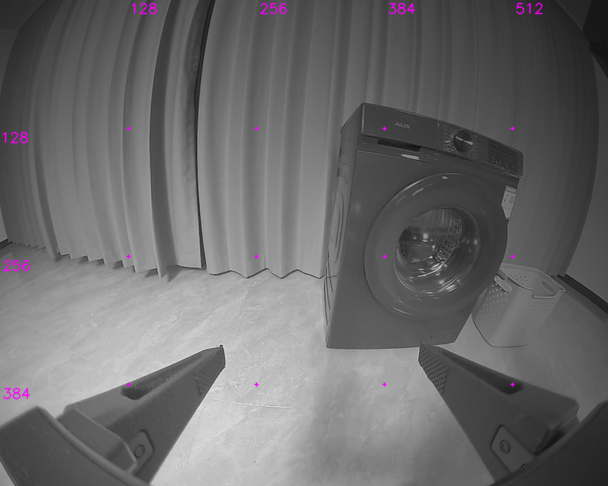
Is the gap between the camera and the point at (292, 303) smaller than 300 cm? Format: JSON {"value": true}
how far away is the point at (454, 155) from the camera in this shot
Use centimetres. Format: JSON {"value_cm": 45.9}
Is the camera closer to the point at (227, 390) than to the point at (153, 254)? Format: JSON {"value": true}
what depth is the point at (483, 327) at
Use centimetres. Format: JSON {"value_cm": 77.6}
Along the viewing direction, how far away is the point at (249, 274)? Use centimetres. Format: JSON {"value_cm": 120.9}
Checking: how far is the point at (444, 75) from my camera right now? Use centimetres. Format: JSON {"value_cm": 76.1}
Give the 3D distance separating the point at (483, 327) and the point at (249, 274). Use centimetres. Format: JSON {"value_cm": 131.3}
